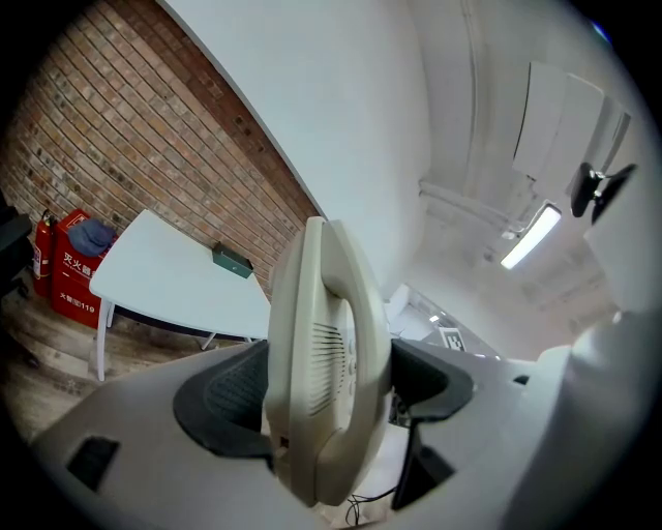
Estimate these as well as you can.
Looking at this photo, what's the depth of pixel (x=224, y=274)?
a: 0.771 metres
b: 1.316 metres
a
Tell me the distance from the camera to pixel (x=229, y=337).
a: 1.242 metres
b: 2.442 metres
c: 4.802 metres
a
Compute the depth of pixel (x=365, y=197) in camera coordinates.
a: 0.887 metres
b: 1.267 metres
b
I need to know which is nearer the camera, pixel (x=207, y=334) or pixel (x=232, y=214).
a: pixel (x=232, y=214)
b: pixel (x=207, y=334)
a
Which one is more in the foreground, pixel (x=199, y=236) or pixel (x=435, y=319)?
a: pixel (x=199, y=236)
b: pixel (x=435, y=319)
a
